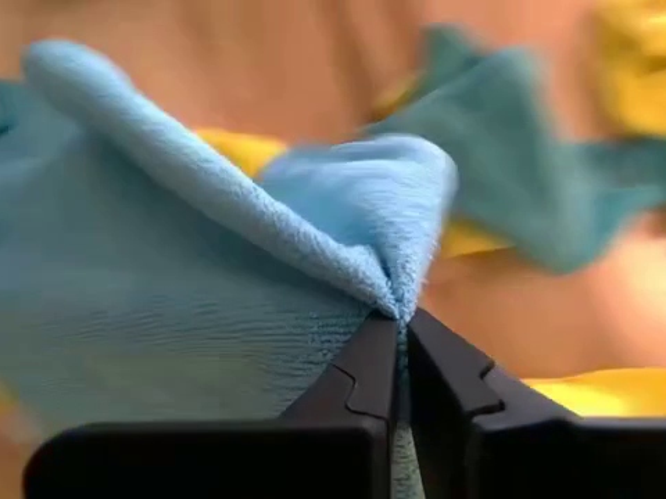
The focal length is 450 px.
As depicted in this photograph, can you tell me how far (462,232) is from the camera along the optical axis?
330 mm

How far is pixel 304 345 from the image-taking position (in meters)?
0.121

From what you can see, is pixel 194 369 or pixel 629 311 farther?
pixel 629 311

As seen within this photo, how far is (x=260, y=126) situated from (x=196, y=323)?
0.212 meters

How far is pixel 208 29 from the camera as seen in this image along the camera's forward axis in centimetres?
32.4

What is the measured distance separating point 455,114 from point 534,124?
0.059 meters

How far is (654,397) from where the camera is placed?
358 mm

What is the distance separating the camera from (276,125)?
326mm

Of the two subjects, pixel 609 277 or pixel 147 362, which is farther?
pixel 609 277

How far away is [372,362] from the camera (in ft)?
0.245

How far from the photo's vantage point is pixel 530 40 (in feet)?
1.306

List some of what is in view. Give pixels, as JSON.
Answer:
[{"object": "teal microfiber towel", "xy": [172, 264]}]

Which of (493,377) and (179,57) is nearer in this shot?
(493,377)

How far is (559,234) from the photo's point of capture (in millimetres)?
318

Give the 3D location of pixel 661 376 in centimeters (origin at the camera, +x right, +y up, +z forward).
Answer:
(27.5, -10.7, 35.7)

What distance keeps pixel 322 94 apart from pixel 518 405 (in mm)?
313

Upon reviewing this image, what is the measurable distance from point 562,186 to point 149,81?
302 millimetres

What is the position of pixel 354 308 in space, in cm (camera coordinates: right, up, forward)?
(0.5, -1.5, 11.1)
